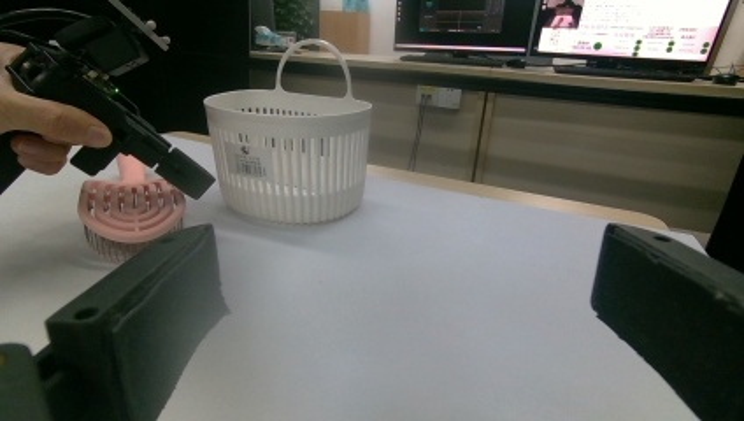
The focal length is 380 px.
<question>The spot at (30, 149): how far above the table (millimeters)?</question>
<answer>85</answer>
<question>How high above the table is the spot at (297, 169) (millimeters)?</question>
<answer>55</answer>
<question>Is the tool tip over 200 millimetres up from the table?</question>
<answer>no</answer>
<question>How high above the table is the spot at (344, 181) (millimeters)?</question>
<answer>39</answer>
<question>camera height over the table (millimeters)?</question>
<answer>163</answer>
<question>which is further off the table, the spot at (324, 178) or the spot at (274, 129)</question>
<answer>spot at (274, 129)</answer>
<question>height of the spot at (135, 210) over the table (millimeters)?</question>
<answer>32</answer>
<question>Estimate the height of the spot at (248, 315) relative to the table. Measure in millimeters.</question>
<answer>0</answer>
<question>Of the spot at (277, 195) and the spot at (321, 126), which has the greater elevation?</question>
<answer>spot at (321, 126)</answer>
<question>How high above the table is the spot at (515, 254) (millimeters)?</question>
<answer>0</answer>
